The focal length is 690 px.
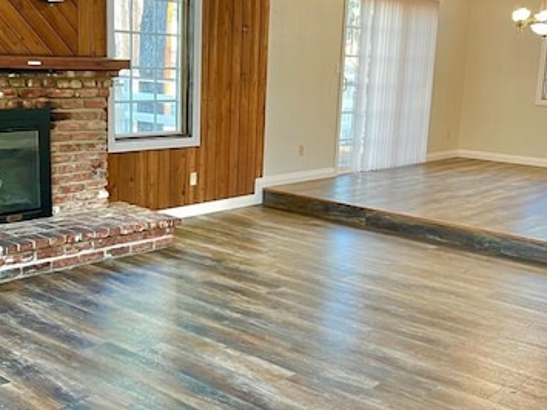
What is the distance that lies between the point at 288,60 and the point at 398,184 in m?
1.79

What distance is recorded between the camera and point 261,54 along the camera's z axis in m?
6.56

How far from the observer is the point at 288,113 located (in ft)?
23.1

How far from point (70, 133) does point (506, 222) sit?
3.56m

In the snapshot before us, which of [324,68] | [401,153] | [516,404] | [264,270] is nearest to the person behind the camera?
[516,404]

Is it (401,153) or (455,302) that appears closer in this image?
(455,302)

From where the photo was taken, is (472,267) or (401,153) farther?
(401,153)

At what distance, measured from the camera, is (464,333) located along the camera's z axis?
12.3 ft

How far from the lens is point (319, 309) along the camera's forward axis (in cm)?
402

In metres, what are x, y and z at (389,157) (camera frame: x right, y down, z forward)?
(1.44, -0.59, 8.70)

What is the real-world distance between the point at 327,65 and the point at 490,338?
4276 mm

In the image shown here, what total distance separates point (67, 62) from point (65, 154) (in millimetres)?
671

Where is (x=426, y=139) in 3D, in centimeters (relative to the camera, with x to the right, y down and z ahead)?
(205, -89, 939)

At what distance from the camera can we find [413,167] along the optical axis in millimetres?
8824

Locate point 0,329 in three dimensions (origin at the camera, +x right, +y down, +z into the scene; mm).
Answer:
(-1409, 640, 3500)

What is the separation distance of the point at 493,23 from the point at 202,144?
5.51m

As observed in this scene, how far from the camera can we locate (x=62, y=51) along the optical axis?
4935mm

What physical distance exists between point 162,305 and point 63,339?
68cm

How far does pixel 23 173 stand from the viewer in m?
4.75

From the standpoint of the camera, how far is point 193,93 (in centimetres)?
596

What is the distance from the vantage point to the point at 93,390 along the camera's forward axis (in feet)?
9.54

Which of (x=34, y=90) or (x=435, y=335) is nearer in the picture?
(x=435, y=335)

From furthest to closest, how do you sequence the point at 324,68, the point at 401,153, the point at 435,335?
1. the point at 401,153
2. the point at 324,68
3. the point at 435,335
